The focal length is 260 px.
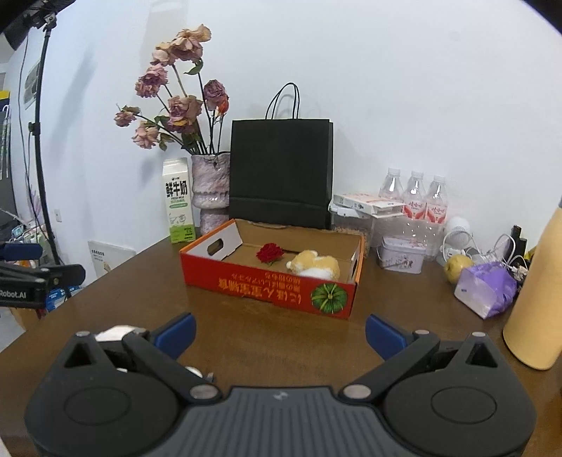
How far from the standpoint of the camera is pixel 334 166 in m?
0.656

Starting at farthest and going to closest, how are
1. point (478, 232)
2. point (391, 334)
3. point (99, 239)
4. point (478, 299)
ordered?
point (99, 239), point (478, 232), point (478, 299), point (391, 334)

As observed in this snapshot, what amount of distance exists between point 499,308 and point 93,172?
1.509m

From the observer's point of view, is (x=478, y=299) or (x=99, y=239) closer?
(x=478, y=299)

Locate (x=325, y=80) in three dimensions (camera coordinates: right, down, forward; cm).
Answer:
(11.5, -45.1, 56.7)

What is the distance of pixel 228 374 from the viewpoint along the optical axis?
30.5 cm

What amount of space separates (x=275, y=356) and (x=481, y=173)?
671 mm

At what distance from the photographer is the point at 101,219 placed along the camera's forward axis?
1034mm

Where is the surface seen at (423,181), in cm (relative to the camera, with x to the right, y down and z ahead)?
(36.9, -18.6, 59.0)

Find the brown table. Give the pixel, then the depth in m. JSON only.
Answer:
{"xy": [263, 334], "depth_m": 0.380}

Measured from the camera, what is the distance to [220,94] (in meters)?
0.489

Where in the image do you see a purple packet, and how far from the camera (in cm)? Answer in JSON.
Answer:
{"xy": [487, 288], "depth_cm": 37.8}

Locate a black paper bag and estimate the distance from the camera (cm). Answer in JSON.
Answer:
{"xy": [281, 172], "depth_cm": 59.6}

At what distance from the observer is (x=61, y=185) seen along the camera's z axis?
1065 millimetres

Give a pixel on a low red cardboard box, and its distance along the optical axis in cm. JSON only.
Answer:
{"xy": [246, 281], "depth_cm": 44.2}

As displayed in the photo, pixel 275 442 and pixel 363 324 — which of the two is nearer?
pixel 275 442

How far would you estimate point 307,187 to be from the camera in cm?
58.6

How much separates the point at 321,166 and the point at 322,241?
0.175 m

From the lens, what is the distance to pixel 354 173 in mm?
647

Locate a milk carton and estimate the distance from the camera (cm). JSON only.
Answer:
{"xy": [178, 200], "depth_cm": 66.0}

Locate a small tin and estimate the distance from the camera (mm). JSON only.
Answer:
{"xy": [402, 258], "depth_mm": 553}

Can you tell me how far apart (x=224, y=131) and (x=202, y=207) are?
0.244m

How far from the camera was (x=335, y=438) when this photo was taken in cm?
4.1
